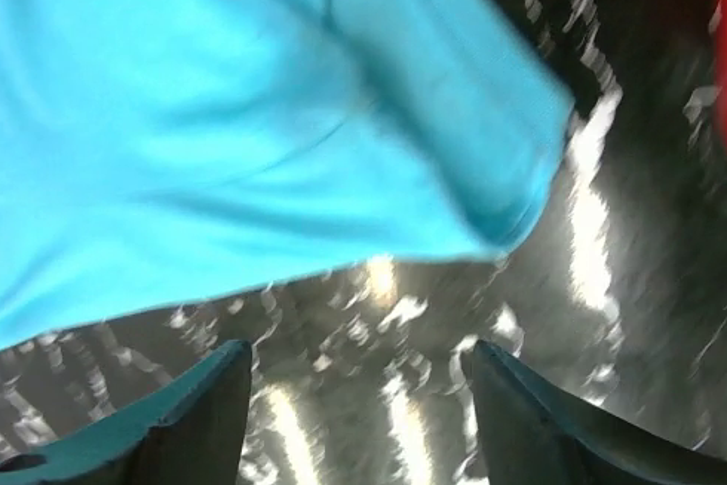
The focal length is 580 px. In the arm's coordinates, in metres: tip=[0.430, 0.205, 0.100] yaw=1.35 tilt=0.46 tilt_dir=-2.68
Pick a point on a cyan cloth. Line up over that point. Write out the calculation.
Cyan cloth: pixel (147, 111)
Where the gripper would land: (420, 241)
Gap right in the picture ≈ -0.108 m
Gap up in the picture ≈ 0.038 m
Picture right, in the arm's axes = (cos(yaw), sin(yaw)) = (cos(1.35), sin(1.35)) = (0.219, 0.976)
Picture up, in the arm's axes = (-sin(yaw), cos(yaw)) = (-0.976, 0.219)
Move = gap right * picture right + gap up * picture up = -0.108 * (0.219, 0.976) + 0.038 * (-0.976, 0.219) = (-0.061, -0.097) m
Goal = tip + move = (0.430, 0.205) + (-0.061, -0.097) = (0.369, 0.108) m
Length of the move = sqrt((-0.061)^2 + (-0.097)^2) = 0.115 m
Lined up already (within 0.02 m)? 0.115 >= 0.02, so no
